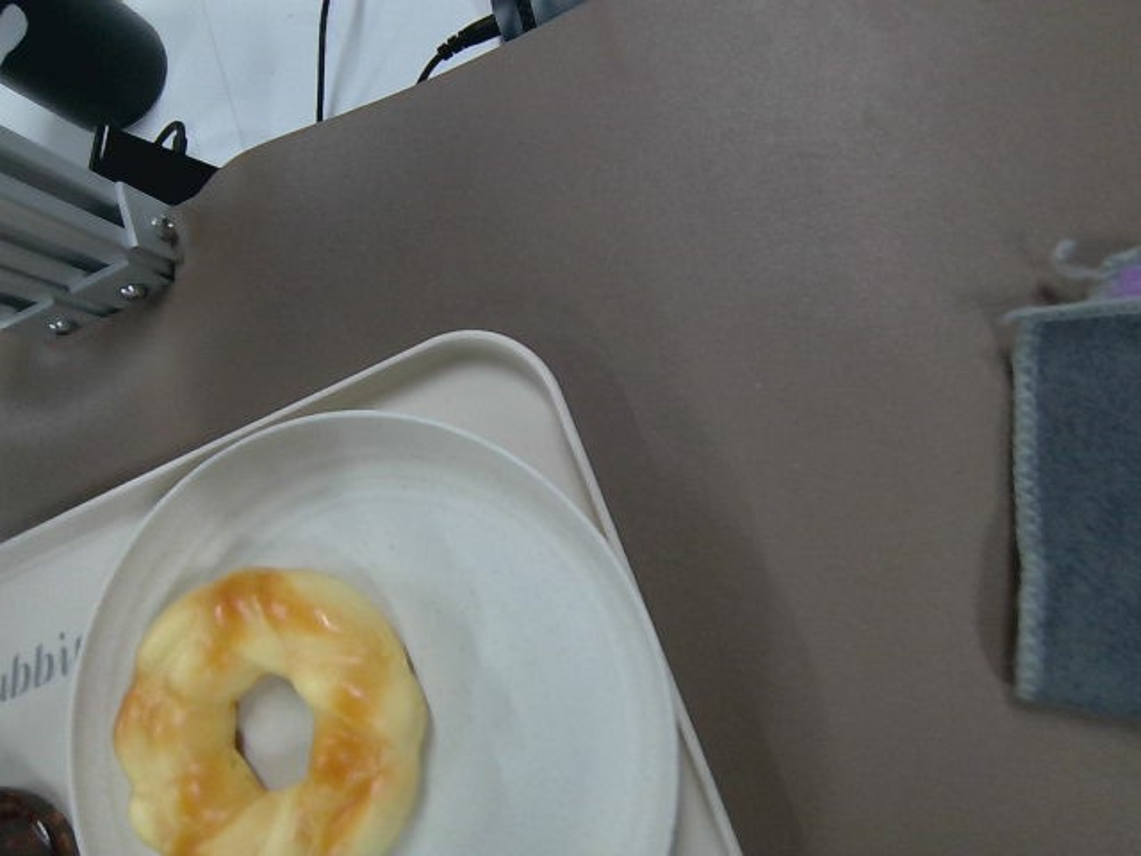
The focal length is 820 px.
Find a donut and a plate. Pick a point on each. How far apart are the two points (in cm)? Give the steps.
Donut: pixel (295, 625), depth ≈ 25.7 cm
Plate: pixel (517, 614), depth ≈ 26.2 cm
Difference in the image plane ≈ 6.9 cm
Depth difference = 26.2 - 25.7 = 0.5 cm
Total distance = √(difference in the image plane² + depth difference²) = √(6.9² + 0.5²) = 6.9 cm
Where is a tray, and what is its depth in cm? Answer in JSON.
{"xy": [476, 382], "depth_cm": 28.0}
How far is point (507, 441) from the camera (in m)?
0.28
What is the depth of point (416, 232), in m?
0.29
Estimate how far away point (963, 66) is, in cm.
25.4
